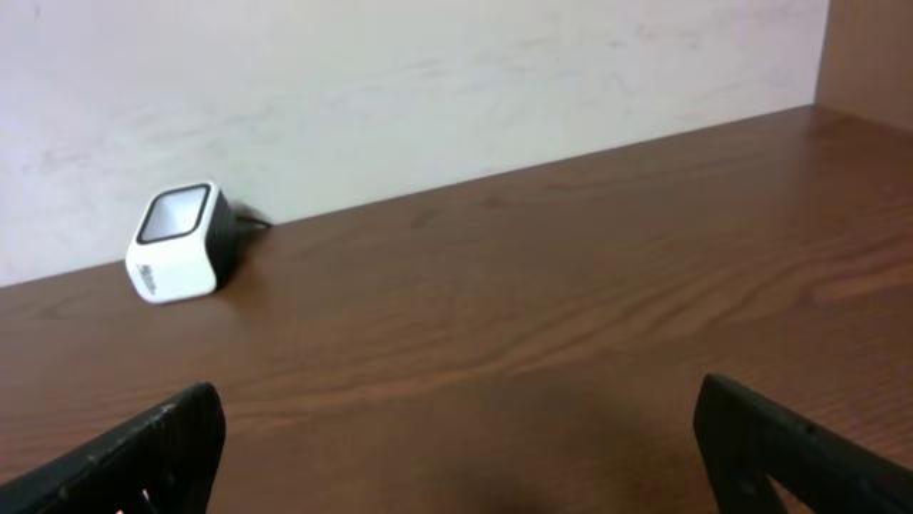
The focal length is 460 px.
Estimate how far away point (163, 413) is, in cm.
7.8
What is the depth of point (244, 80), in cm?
50.8
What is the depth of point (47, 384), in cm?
40.5
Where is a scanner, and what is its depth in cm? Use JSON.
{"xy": [181, 239], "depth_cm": 45.8}
